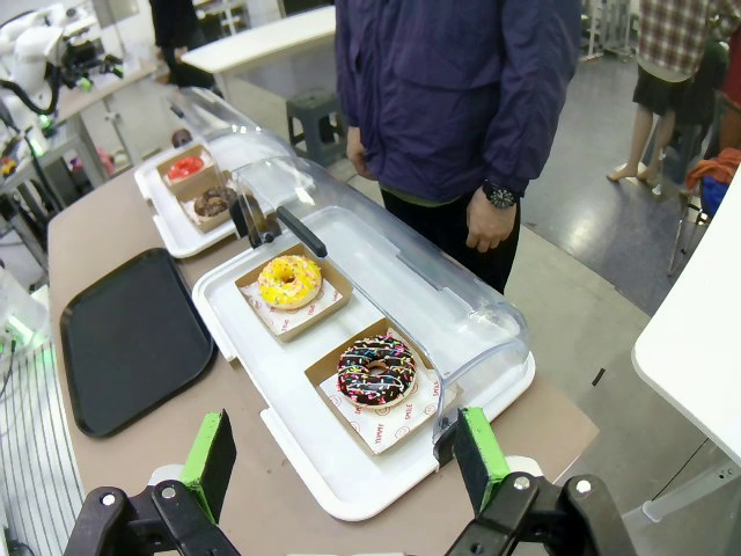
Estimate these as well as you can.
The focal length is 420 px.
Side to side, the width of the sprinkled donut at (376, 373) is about 9.0 centimeters.
